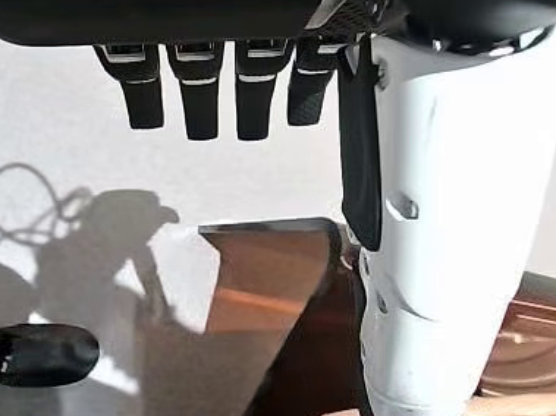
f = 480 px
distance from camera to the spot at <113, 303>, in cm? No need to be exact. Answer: 55 cm
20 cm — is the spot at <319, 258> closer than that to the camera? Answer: nope
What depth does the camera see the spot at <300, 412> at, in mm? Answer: 338 mm
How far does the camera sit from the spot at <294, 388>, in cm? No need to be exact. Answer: 33 cm
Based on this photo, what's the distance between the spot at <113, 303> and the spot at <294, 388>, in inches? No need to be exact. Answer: 12 in
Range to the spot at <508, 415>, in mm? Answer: 265 mm
